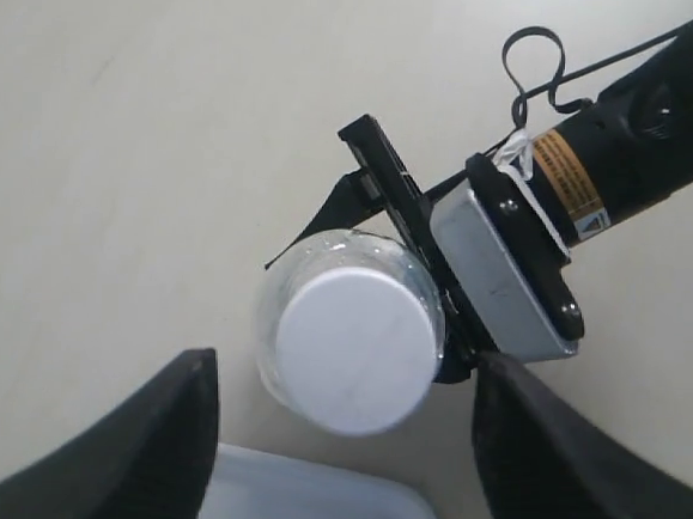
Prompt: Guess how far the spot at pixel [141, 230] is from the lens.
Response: 15.9 inches.

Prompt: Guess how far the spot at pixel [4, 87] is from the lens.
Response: 17.3 inches.

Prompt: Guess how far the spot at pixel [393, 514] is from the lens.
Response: 13.7 inches.

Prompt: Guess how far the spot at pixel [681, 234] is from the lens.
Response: 15.5 inches.

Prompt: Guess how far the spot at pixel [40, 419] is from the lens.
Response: 14.5 inches.

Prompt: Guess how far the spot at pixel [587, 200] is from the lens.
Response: 10.8 inches.

